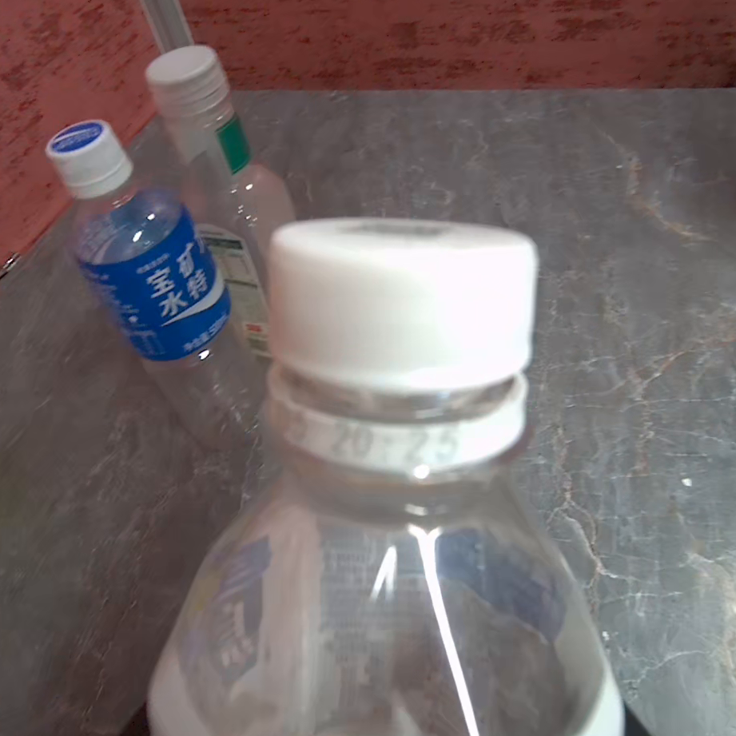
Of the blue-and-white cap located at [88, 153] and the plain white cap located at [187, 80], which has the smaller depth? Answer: the blue-and-white cap
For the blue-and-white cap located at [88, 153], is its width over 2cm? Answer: yes
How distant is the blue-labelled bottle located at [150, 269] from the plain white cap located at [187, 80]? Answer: 9.6cm
